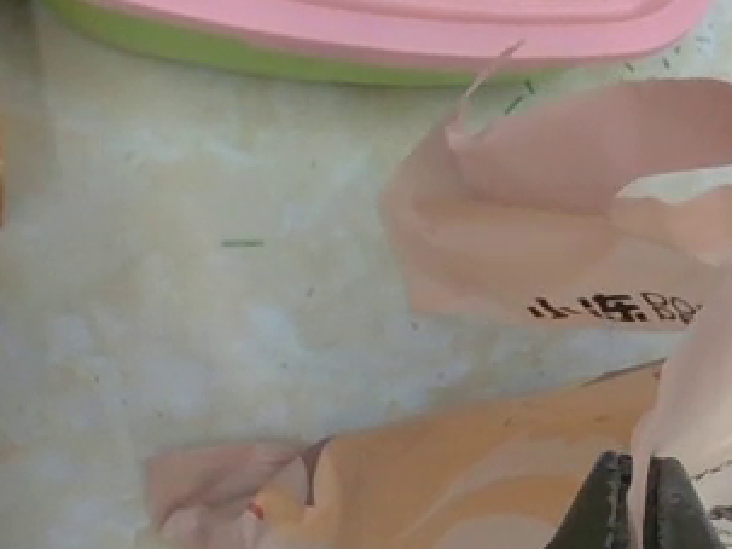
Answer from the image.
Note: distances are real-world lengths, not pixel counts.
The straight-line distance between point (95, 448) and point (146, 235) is 76 millimeters.
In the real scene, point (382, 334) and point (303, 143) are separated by 80 millimeters, point to point.
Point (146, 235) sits 398 millimeters from the camera.
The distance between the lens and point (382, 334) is 407 millimeters.
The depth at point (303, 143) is 425 millimeters.
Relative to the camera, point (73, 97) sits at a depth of 408 millimeters.
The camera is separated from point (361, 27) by 350 millimeters.
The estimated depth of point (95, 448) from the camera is 370 millimeters.
